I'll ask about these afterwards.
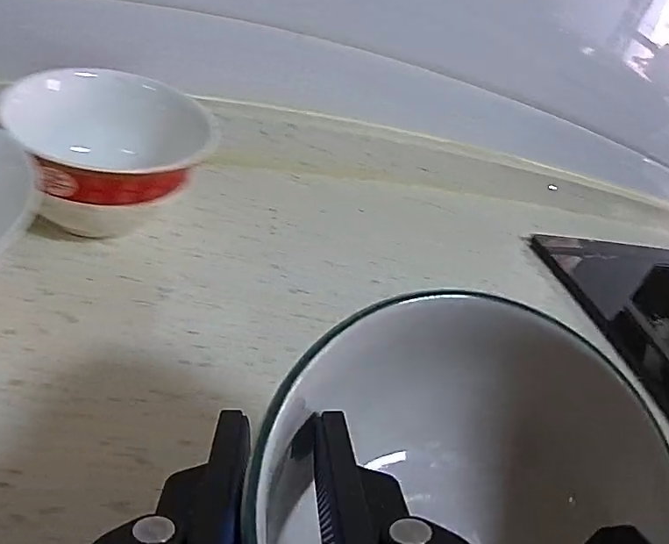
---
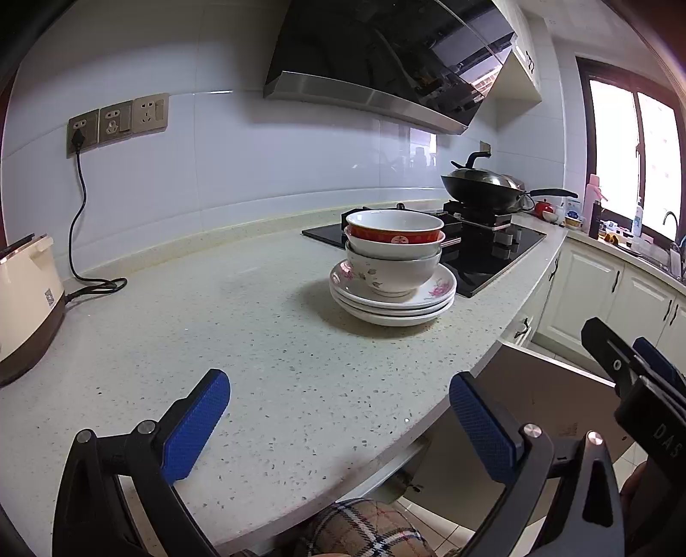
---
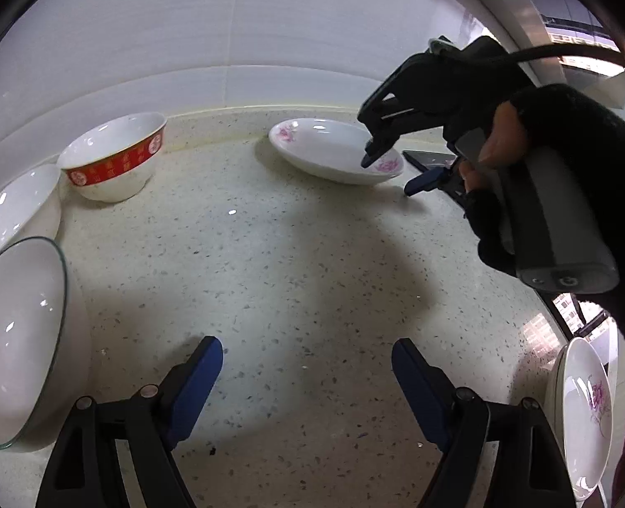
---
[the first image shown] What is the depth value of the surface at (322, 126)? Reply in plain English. Roughly 36.7 centimeters from the viewpoint.
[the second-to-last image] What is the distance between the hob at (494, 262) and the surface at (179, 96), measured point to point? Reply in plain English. That's roughly 76.9 centimeters.
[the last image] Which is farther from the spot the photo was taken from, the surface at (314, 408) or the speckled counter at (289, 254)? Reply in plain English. That's the speckled counter at (289, 254).
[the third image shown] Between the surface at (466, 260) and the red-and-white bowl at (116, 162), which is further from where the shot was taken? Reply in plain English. That would be the surface at (466, 260).
